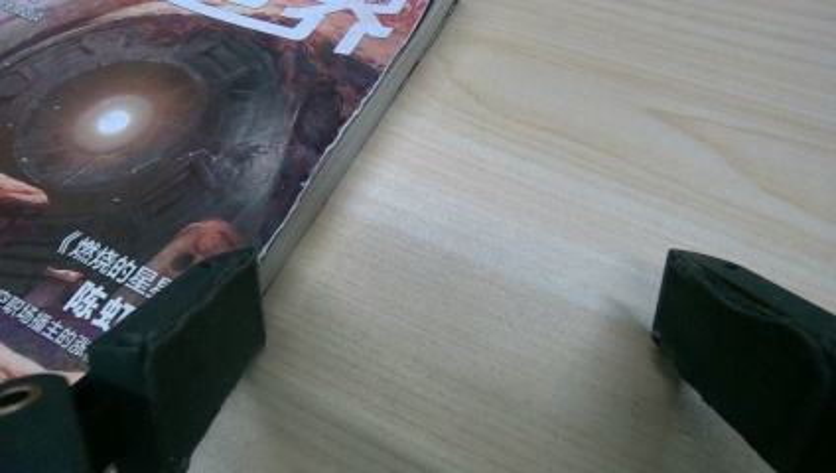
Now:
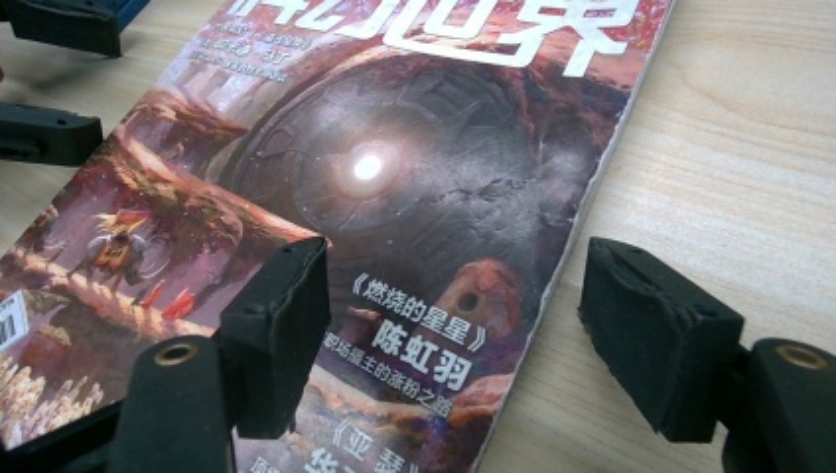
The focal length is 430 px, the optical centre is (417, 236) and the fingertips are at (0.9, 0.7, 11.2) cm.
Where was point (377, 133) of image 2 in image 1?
[134, 87]
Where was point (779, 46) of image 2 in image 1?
[526, 55]
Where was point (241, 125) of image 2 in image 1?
out of view
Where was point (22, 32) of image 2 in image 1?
out of view
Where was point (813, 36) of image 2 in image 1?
[551, 51]
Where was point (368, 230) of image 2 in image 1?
[95, 186]
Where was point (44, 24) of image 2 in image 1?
out of view
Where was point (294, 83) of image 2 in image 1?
[50, 25]
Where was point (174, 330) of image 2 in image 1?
out of view
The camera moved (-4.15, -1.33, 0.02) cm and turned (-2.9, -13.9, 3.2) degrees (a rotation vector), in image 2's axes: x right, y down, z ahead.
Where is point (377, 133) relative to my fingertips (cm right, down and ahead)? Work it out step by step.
Same point in image 1: (134, 87)
Lens distortion: small
With the camera's turn undone = (134, 87) rotated by (2.9, 13.9, -3.2) degrees = (255, 93)
Parallax in x = 255 - 377 = -122 px
Pixels from centre = 255 - 417 = -162 px
Depth = (focal length · move right - pixels from centre · move ahead) / parallax = (430 · (-4.15) - (-162) · 0.02) / (-122) = (-1784.5 - (-3.24)) / (-122) = -1781.26 / (-122) = 14.6 cm
Right of the camera = (x - centre x) · depth / focal length = (377 - 417) · 14.6 / 430 = -1.4 cm
Down from the camera = (y - centre y) · depth / focal length = (133 - 236) · 14.6 / 430 = -3.5 cm
Offset = (right, down, depth) - fingertips = (-1.4, -3.5, 14.6) - (0.9, 0.7, 11.2) = (-2.3, -4.2, 3.4) cm
Would the fingertips close on that exact spot? no
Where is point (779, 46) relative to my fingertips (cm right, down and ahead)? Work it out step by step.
Same point in image 1: (526, 55)
Lens distortion: small
With the camera's turn undone = (526, 55) rotated by (2.9, 13.9, -3.2) degrees = (638, 0)
Parallax in x = 638 - 779 = -141 px
Pixels from centre = 638 - 417 = 221 px
Depth = (focal length · move right - pixels from centre · move ahead) / parallax = (430 · (-4.15) - 221 · 0.02) / (-141) = (-1784.5 - 4.42) / (-141) = -1788.92 / (-141) = 12.7 cm
Right of the camera = (x - centre x) · depth / focal length = (779 - 417) · 12.7 / 430 = 10.7 cm
Down from the camera = (y - centre y) · depth / focal length = (46 - 236) · 12.7 / 430 = -5.6 cm
Offset = (right, down, depth) - fingertips = (10.7, -5.6, 12.7) - (0.9, 0.7, 11.2) = (9.8, -6.3, 1.5) cm
Would the fingertips close on that exact spot? no
